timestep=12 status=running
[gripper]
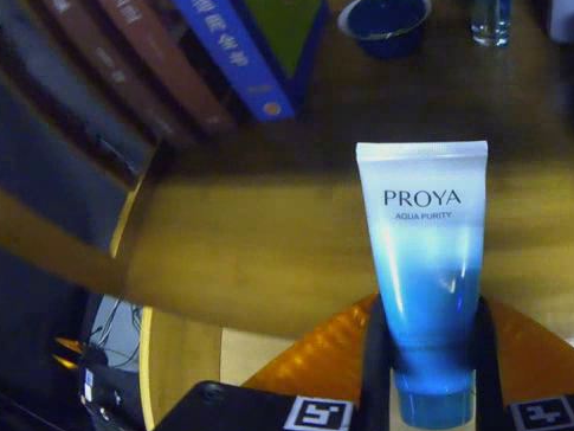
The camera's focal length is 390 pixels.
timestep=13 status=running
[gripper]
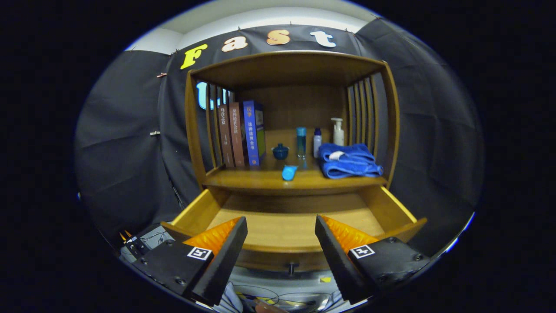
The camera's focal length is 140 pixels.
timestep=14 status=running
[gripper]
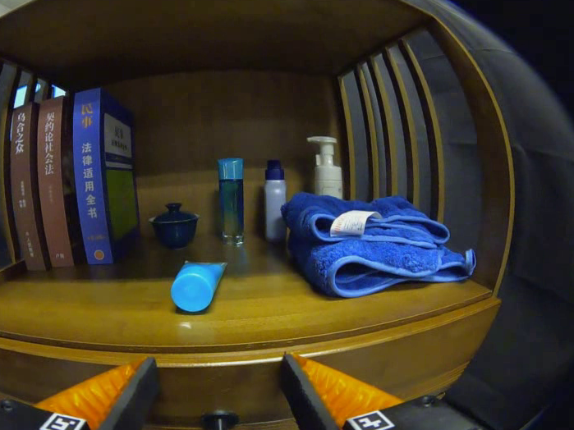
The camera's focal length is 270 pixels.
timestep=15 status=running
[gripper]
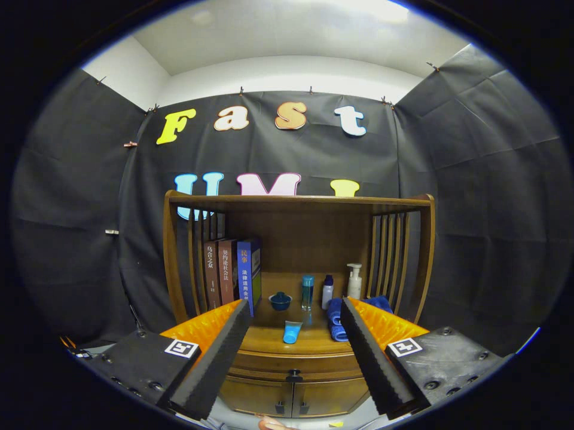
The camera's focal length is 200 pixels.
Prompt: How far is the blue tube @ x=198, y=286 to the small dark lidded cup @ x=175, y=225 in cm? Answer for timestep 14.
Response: 20.0

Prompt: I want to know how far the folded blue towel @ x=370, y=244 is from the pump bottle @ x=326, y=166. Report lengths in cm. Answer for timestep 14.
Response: 24.4

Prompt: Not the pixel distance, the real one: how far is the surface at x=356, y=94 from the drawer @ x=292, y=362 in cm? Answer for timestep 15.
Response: 181.8

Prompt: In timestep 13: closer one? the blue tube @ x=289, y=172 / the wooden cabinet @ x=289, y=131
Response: blue tube

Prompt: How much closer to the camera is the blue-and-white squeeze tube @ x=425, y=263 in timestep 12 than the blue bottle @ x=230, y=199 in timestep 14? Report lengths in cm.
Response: 28.6

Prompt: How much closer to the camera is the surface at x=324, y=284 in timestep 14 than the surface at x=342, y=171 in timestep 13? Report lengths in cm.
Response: 16.2

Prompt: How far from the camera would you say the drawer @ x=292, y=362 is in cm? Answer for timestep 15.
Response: 31.4

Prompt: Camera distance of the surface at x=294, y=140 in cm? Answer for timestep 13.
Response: 66.1

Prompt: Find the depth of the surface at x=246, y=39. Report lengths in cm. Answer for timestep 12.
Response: 23.6

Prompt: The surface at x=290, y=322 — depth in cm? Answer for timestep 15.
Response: 48.8

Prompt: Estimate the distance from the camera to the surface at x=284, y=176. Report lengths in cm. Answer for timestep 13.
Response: 37.8

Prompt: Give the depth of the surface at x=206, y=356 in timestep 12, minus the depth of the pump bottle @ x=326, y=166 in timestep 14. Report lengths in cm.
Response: -8.6

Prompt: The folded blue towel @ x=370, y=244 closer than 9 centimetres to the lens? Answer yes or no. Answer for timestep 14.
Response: no

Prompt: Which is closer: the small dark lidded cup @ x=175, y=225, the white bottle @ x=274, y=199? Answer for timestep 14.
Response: small dark lidded cup

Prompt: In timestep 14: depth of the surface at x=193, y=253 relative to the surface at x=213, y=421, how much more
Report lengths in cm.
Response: 21.9

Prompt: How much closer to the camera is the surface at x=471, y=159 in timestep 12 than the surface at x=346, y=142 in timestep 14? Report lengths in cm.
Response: 42.9

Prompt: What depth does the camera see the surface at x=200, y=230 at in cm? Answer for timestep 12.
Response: 30.3

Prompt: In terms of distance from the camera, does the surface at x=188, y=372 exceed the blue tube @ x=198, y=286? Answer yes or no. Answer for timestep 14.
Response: no

